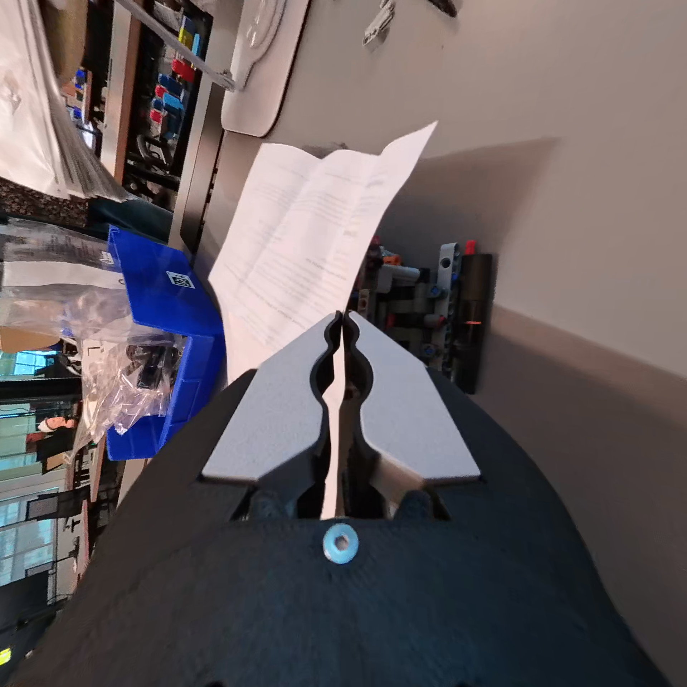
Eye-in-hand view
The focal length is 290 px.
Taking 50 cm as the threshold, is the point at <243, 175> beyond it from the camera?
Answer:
no
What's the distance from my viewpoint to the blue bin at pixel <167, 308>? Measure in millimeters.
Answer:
Around 333 mm.
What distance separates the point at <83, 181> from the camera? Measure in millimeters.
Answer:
The camera is 277 mm from the point at <83, 181>.
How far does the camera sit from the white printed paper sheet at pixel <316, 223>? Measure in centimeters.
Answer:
Depth: 19.8 cm.
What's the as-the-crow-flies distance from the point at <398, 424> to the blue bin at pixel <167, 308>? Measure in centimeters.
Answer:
Estimated: 34.2 cm.
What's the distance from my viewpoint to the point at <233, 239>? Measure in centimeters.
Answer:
28.8 cm or so.
